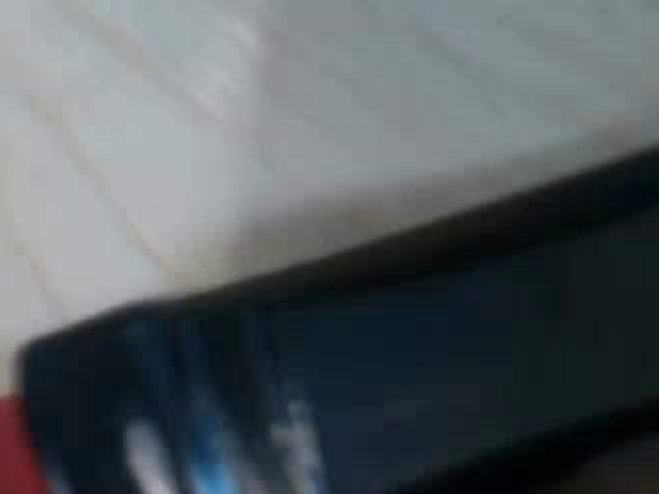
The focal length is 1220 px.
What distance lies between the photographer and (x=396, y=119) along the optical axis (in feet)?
0.349

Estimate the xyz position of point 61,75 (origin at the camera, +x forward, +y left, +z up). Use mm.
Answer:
(125, 26, 17)

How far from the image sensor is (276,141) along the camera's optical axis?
113 mm

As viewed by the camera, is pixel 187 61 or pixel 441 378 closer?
pixel 441 378

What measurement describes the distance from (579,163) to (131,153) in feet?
0.151

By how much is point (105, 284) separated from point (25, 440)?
0.027 m

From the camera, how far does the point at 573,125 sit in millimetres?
98

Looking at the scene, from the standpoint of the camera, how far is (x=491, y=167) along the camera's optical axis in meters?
0.103

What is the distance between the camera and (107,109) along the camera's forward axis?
0.402 feet

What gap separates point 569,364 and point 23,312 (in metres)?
0.068

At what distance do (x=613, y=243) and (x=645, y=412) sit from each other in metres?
0.013

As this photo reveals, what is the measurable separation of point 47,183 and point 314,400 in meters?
0.047

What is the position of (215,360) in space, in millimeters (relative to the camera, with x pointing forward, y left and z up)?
(98, 9, -9)

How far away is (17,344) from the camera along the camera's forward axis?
0.137m

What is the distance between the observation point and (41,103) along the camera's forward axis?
127mm

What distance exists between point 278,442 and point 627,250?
3.1cm

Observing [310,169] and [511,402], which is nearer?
[511,402]

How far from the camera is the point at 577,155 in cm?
9.9

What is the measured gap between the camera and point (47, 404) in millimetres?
102

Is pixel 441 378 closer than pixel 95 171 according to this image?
Yes

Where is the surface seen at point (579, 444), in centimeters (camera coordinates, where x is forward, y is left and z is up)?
(9.0, -1.9, -1.5)
